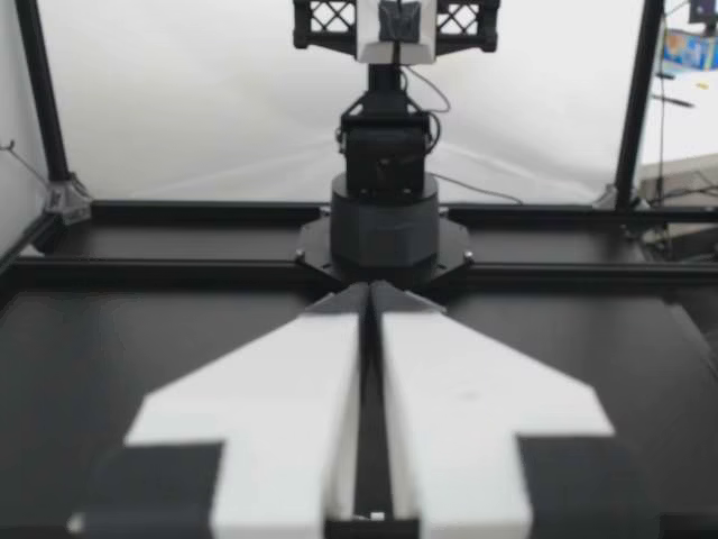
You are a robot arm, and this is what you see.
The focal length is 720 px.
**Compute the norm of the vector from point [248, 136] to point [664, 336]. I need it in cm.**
Straight line: 62.7cm.

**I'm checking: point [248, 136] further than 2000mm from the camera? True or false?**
false

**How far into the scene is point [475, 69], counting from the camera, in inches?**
Depth: 38.5in.

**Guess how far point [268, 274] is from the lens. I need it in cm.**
The camera is 77.8cm from point [268, 274].

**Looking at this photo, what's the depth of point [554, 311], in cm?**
Around 72.8cm.

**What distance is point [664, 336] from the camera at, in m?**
Estimated at 0.688m.

